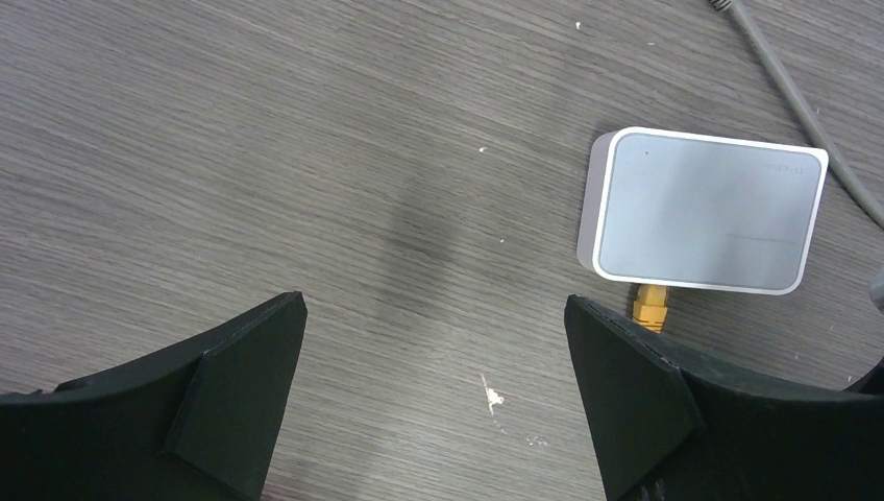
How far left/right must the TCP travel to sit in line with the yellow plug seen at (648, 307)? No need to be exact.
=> 4 in right, approximately.
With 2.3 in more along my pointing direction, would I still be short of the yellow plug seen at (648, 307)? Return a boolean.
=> False
